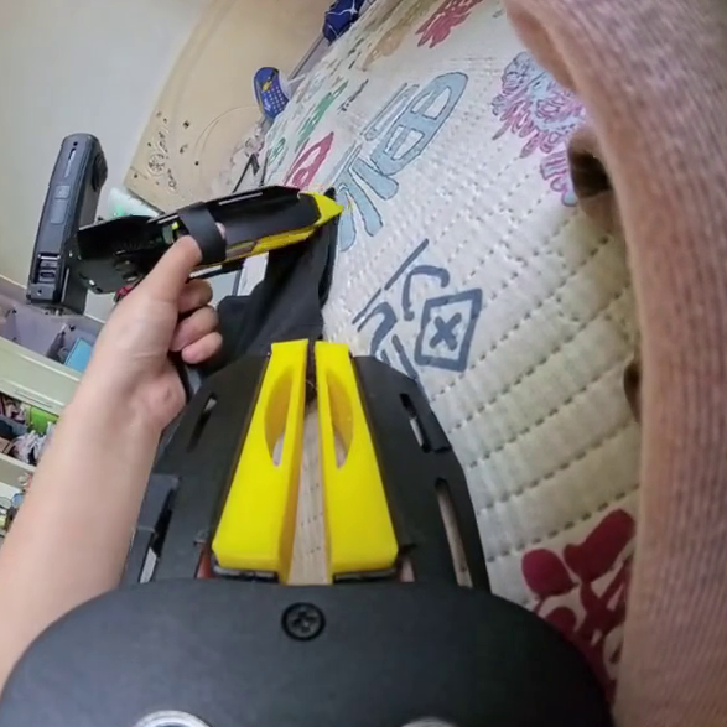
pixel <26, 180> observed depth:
186 centimeters
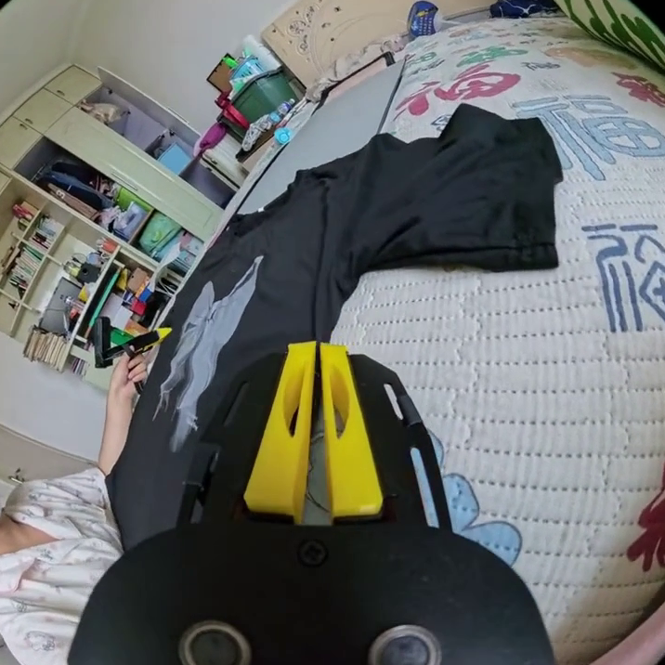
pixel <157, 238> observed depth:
270 centimeters
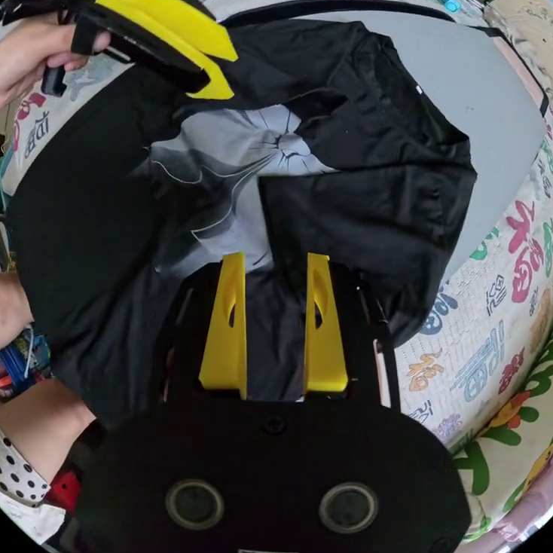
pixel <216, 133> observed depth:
25 centimeters
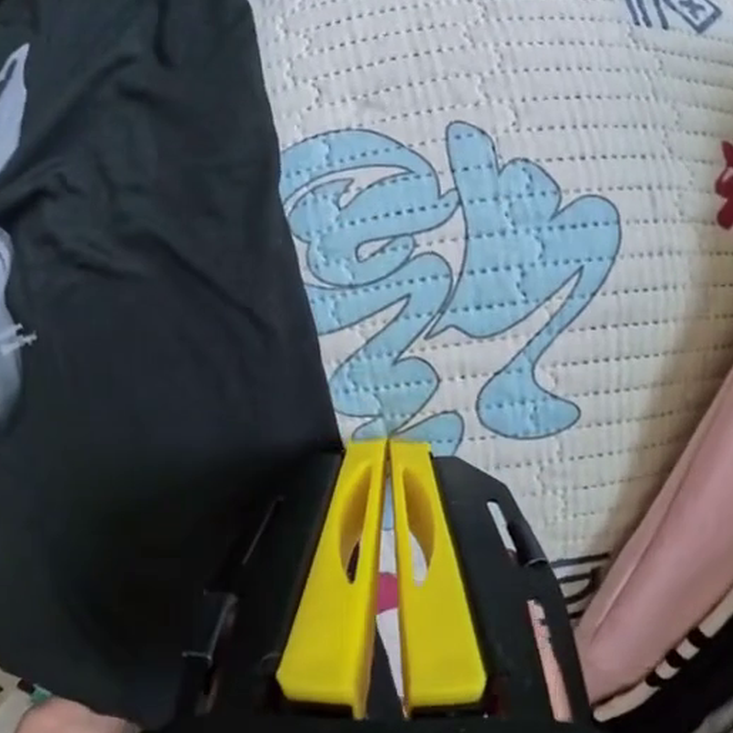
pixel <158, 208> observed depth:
22 centimeters
